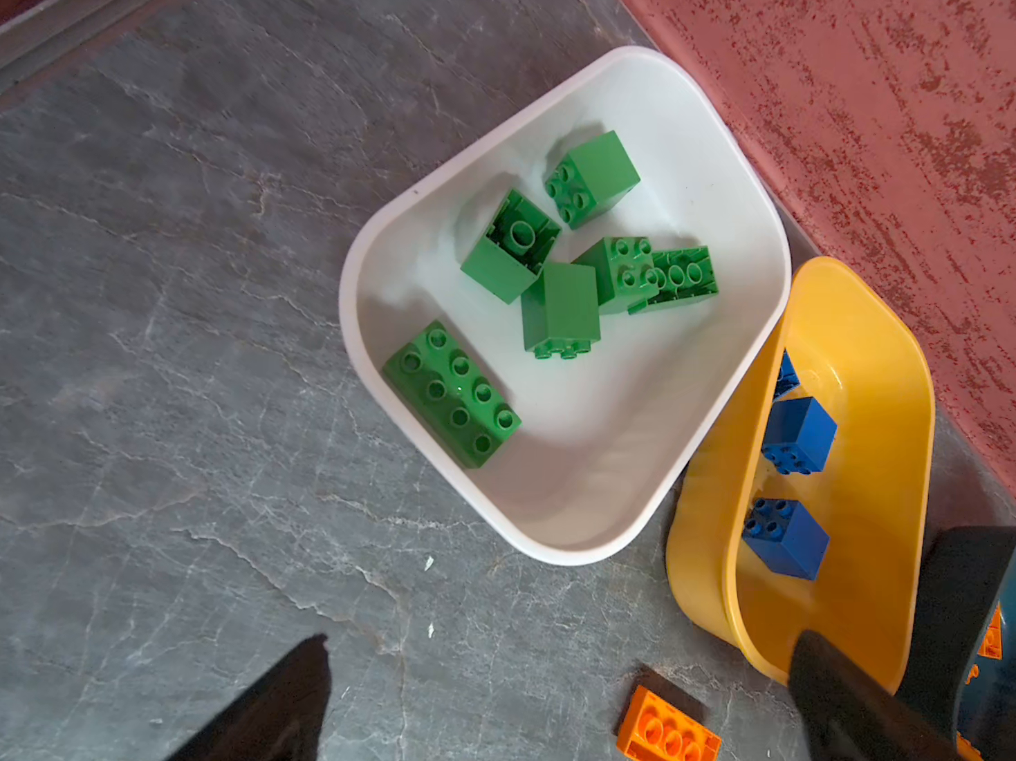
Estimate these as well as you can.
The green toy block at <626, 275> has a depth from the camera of 256 mm.
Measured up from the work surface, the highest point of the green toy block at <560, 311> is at 36 mm.
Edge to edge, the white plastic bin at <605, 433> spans 163 mm.
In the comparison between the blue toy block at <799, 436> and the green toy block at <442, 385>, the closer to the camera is the green toy block.
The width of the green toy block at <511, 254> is 32 mm.
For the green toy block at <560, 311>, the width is 41 mm.
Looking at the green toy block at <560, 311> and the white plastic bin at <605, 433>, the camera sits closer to the green toy block.
